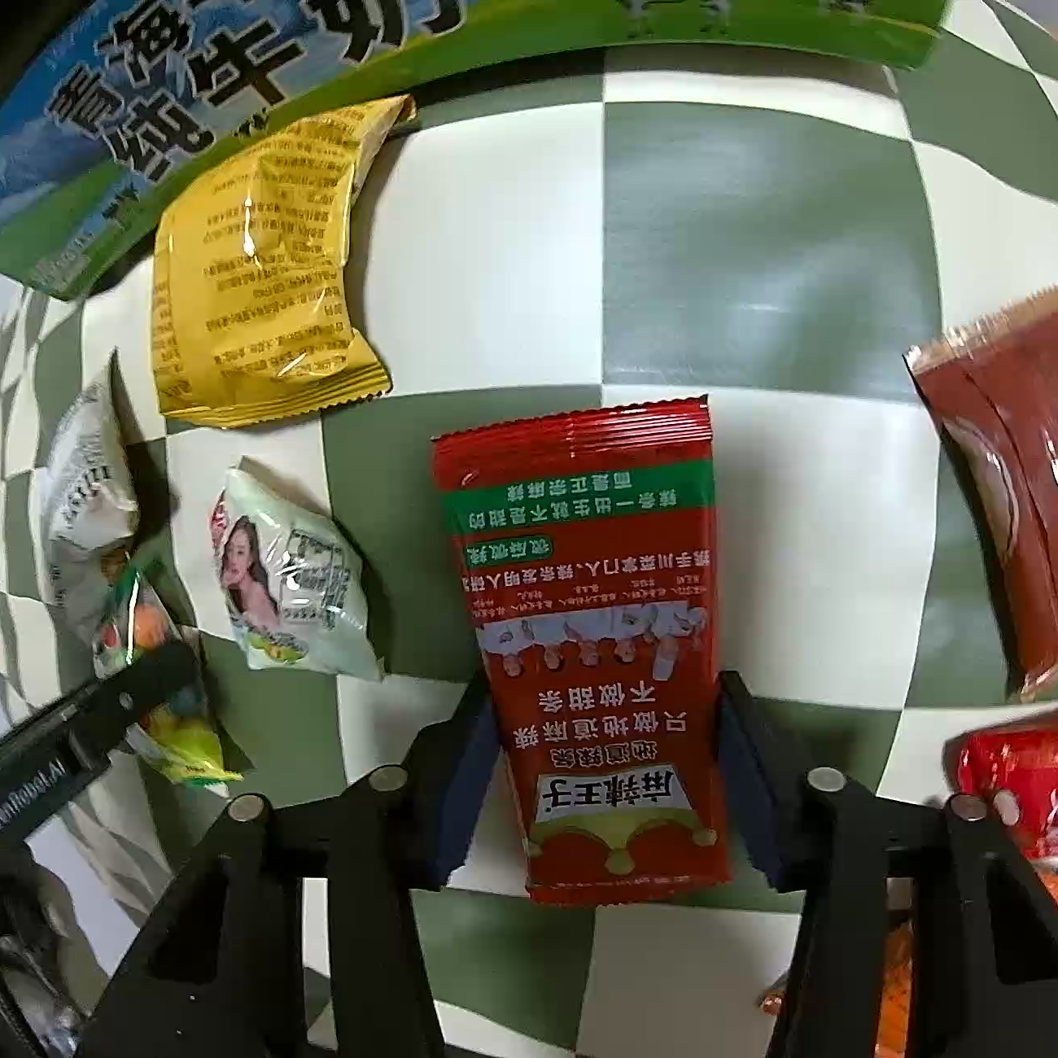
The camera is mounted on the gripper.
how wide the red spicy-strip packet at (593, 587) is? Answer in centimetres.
4.8 centimetres
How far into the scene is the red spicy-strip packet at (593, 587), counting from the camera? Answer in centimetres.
9.5 centimetres
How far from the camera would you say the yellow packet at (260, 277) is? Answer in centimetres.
8.8 centimetres
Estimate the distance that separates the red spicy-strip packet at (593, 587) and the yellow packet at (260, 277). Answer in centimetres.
11.0 centimetres
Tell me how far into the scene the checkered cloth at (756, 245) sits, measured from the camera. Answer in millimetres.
92 millimetres
